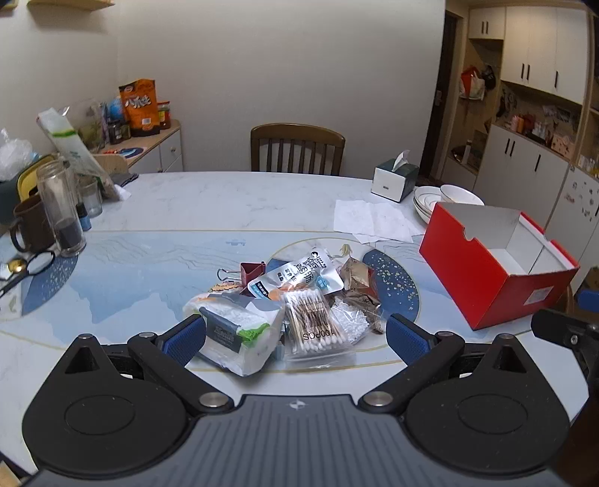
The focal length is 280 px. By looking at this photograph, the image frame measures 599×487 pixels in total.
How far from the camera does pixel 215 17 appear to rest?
90.8 centimetres

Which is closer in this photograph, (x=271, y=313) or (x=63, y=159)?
(x=271, y=313)

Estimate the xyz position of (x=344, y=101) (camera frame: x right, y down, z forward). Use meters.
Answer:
(0.233, -0.722, 1.223)

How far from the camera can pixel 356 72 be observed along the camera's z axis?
3.720 feet

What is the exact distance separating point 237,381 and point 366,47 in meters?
1.41

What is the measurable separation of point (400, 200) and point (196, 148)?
3.492ft

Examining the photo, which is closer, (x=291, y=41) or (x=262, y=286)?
(x=262, y=286)

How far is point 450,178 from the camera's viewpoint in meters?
2.80

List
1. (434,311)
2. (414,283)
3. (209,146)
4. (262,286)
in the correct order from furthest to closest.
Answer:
1. (209,146)
2. (414,283)
3. (434,311)
4. (262,286)

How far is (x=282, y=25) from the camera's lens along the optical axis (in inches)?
38.29

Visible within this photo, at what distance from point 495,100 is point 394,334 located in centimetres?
316.6

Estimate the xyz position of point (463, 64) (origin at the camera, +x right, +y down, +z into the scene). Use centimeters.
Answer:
(182.7, -202.1, 216.3)

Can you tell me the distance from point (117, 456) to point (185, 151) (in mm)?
1475

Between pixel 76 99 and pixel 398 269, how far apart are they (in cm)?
119.7

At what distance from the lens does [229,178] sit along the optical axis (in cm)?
72.6

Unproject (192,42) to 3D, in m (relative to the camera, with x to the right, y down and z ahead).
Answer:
(-0.481, -0.959, 0.971)

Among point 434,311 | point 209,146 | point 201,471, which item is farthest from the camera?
point 209,146

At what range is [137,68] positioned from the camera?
3.256 feet

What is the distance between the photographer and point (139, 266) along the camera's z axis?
41.4cm

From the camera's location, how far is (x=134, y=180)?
0.70 metres

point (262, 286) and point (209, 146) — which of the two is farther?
point (209, 146)

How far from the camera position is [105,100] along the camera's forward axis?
0.92 m

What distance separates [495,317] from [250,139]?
1.28 meters
